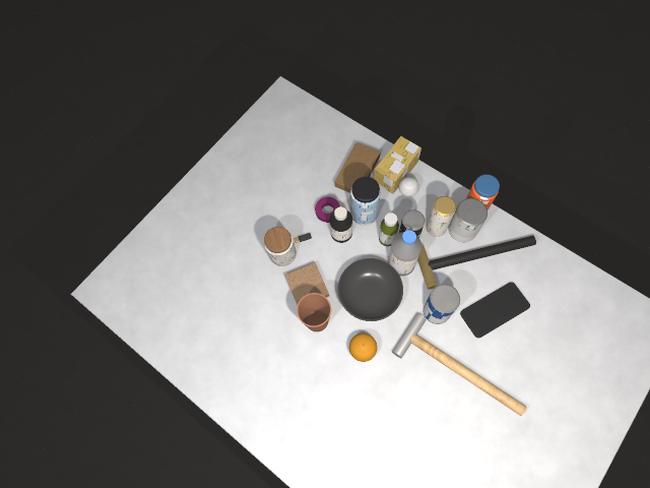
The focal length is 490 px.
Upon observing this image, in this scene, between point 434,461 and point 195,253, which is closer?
point 434,461

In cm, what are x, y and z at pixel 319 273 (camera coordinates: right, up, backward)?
(-1.4, -7.5, -121.4)

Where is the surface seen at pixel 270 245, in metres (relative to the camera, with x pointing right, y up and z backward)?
(-0.129, -0.004, -1.157)

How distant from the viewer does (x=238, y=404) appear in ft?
3.710

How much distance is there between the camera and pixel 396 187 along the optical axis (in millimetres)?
1298

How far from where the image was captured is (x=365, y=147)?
1338 millimetres

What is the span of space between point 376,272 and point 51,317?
5.635 ft

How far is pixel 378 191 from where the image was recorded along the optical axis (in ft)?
3.788

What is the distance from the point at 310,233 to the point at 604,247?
5.289 ft

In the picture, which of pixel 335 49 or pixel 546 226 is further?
pixel 335 49

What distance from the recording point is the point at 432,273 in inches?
47.18

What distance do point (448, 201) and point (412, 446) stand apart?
56.0cm

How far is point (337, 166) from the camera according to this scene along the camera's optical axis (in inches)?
53.20

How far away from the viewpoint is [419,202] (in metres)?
1.298

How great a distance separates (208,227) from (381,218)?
0.460 meters

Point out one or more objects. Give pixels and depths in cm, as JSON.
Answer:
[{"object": "box", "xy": [306, 282], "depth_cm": 120.8}, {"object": "ball", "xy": [408, 186], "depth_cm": 126.1}, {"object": "can", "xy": [441, 304], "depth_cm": 107.0}]

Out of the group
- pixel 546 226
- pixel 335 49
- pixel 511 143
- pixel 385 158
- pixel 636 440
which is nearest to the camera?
pixel 385 158

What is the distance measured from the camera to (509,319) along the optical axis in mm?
1164
